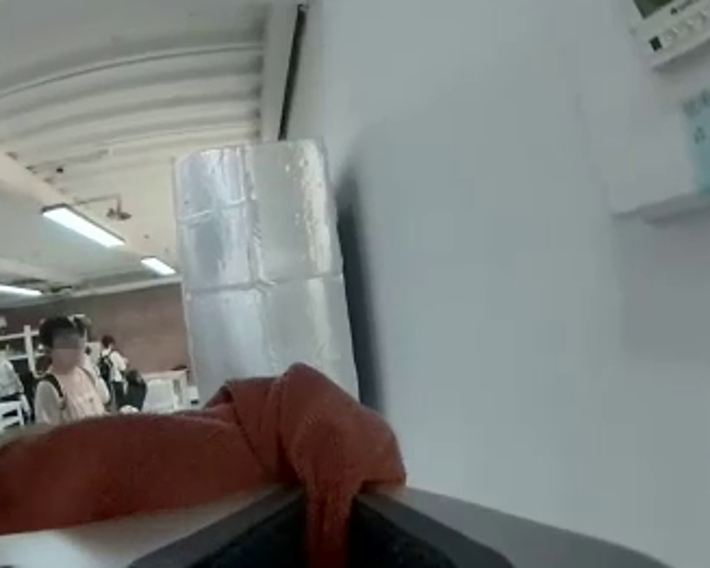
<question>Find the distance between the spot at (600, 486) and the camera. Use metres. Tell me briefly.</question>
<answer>0.229 m.</answer>
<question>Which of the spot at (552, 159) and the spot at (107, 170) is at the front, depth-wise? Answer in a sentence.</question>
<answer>The closer one is the spot at (552, 159).</answer>
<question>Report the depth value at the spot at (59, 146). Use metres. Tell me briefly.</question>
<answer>Roughly 1.660 m from the viewpoint.</answer>
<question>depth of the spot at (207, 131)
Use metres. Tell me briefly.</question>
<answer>Approximately 2.097 m.</answer>
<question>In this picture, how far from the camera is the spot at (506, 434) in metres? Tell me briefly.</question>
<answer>0.354 m, roughly.</answer>
